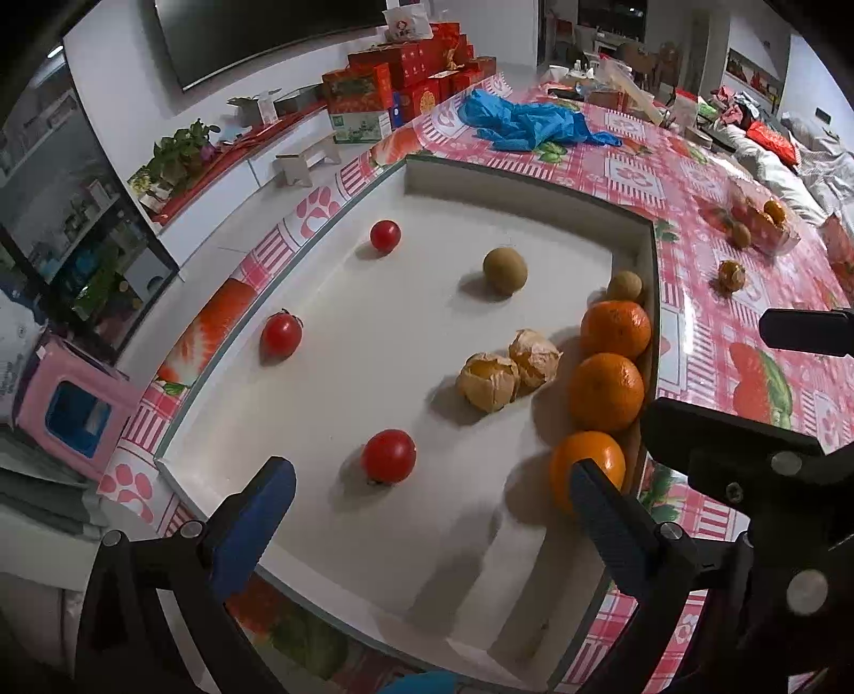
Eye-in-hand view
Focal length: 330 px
Moving the white tray at pixel <458, 567> toward the brown round fruit at pixel <505, 268>: up or down, as seen in the picture?
Up.
Quick one: the brown round fruit at pixel <505, 268> wider than 1.7 inches? True or false?
False.
camera-relative depth of the brown round fruit at pixel <505, 268> versus the white tray at pixel <458, 567>: farther or closer?
Farther.
